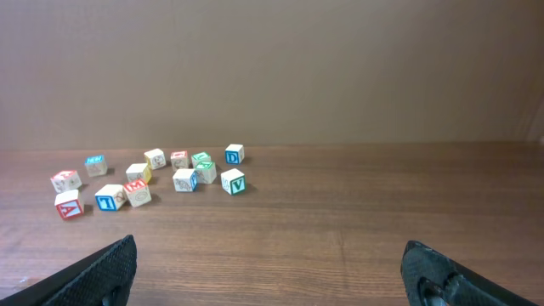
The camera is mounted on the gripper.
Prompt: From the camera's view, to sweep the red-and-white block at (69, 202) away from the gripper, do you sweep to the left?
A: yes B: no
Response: A

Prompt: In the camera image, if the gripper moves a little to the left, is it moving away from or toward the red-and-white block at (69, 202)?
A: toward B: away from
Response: A

